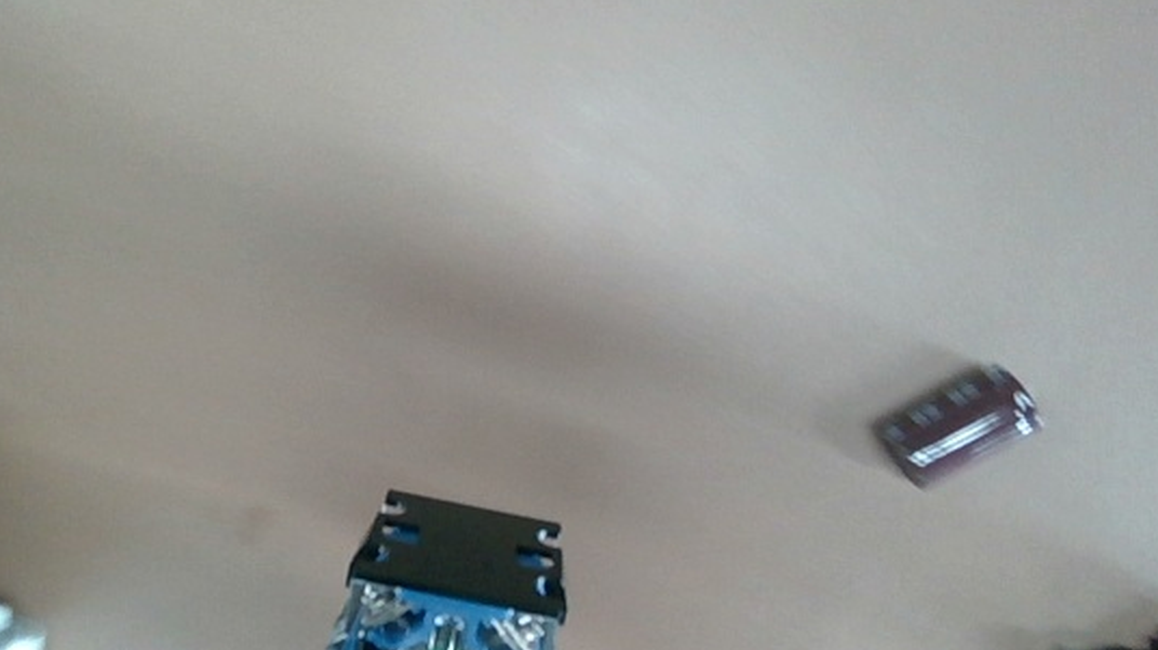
[request] If the camera stays put, does the dark maroon cylinder need to go right or left to end up horizontally centred?
[reply] Left
[request] Is the dark maroon cylinder narrow enough to be grasped by fingers that can open only to 62 mm?
[reply] Yep
